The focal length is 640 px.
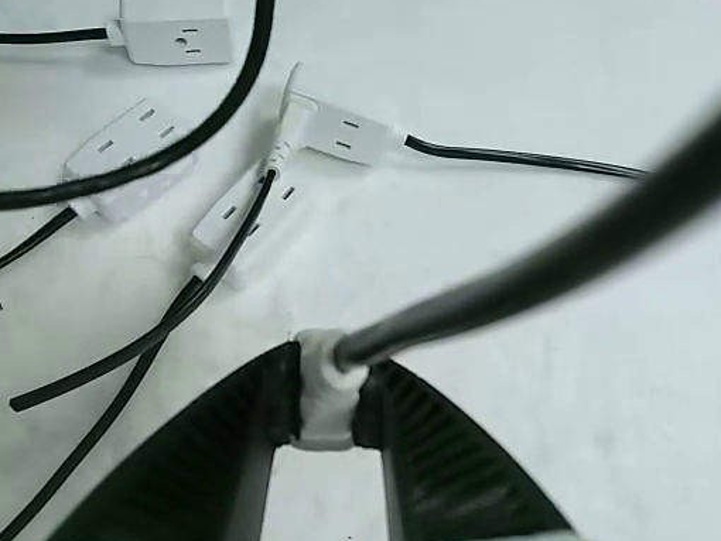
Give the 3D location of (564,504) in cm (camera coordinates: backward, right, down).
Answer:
(-23.3, 7.3, 8.4)

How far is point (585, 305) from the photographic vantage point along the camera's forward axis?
27.5cm

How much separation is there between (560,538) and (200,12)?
0.28 m

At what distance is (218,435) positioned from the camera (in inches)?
4.06

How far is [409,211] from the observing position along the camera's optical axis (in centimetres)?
28.7

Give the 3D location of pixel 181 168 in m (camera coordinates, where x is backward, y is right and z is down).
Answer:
(-0.278, -0.078, -0.044)

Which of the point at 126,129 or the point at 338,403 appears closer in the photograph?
the point at 338,403

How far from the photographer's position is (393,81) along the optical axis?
32.4 centimetres

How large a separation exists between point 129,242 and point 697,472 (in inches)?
9.39

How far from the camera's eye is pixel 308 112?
272 millimetres

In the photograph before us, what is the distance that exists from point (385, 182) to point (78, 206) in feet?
0.43

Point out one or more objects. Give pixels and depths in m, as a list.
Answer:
- small white plug (324,403): 0.122 m

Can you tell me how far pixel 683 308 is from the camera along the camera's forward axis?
0.28 meters

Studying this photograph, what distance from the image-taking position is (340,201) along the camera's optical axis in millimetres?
285

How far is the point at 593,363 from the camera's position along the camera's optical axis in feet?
0.86

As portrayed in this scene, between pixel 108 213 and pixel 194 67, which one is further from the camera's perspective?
pixel 194 67

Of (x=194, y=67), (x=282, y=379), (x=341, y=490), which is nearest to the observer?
(x=282, y=379)

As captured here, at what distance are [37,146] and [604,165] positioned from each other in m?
0.26
